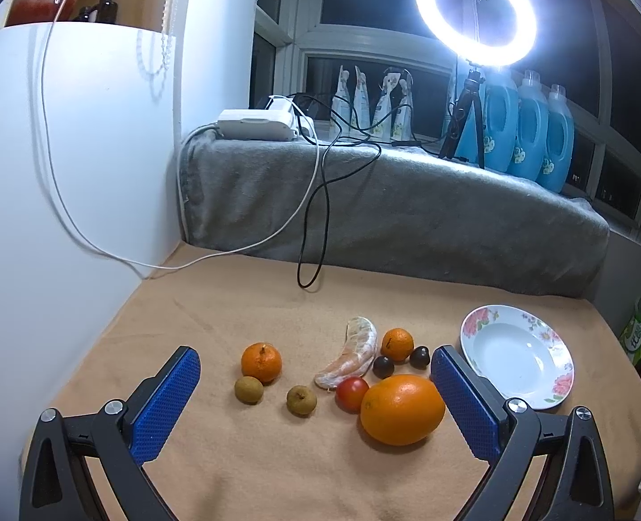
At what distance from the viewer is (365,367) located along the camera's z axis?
0.267 metres

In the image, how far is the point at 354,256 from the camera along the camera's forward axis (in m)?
0.437

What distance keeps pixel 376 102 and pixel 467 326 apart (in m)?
0.746

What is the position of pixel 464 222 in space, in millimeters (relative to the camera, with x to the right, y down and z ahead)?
(220, -60, 378)

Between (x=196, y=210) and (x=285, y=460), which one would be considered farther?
(x=196, y=210)

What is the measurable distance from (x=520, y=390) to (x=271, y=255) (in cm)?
42.1

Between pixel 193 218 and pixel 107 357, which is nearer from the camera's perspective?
pixel 107 357

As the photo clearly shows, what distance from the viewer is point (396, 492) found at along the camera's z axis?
0.156 meters

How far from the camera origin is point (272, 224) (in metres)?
0.431

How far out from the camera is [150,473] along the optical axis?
143 millimetres

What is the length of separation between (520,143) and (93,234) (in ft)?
2.838

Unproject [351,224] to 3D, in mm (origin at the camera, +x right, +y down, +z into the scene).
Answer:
(47, -54, 411)

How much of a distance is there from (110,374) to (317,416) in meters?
0.229

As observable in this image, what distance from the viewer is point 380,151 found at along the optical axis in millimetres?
367

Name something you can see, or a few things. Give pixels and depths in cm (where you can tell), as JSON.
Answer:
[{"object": "tripod ring light", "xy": [476, 16]}, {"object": "grey blanket-covered ledge", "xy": [389, 207], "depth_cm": 38.8}, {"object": "tan cloth", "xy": [241, 471], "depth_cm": 16.6}, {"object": "peeled citrus segment", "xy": [351, 357], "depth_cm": 26.6}, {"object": "flowered white plate", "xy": [518, 357], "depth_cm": 27.9}, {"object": "white wall panel", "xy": [67, 149]}]

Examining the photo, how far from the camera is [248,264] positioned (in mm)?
432

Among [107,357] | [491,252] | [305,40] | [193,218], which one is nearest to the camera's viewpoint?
[107,357]

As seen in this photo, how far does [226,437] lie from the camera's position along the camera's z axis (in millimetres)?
192
